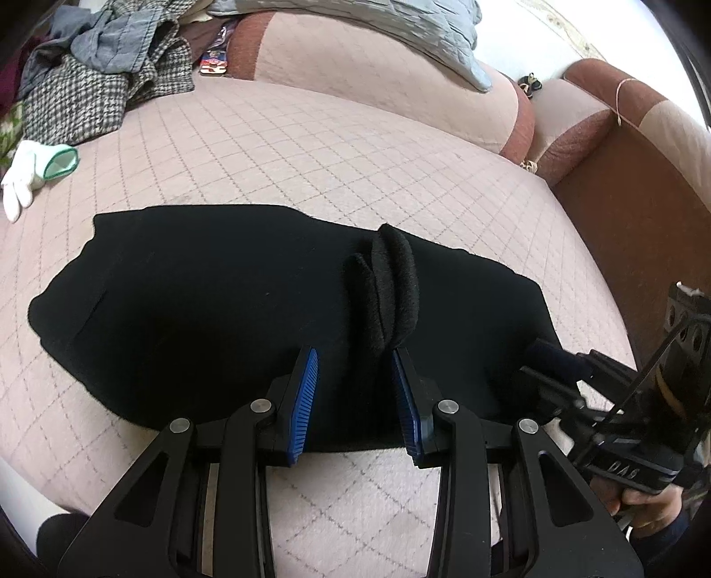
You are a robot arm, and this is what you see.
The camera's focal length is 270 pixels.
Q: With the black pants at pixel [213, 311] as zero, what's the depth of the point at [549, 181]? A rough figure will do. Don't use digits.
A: four hundred sixty-four millimetres
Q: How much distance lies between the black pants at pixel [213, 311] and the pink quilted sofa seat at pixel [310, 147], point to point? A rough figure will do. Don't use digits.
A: two hundred thirty-five millimetres
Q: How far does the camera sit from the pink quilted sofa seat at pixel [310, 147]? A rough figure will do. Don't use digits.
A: two hundred seventy-nine millimetres
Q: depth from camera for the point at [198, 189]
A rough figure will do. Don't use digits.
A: one hundred ninety-four millimetres
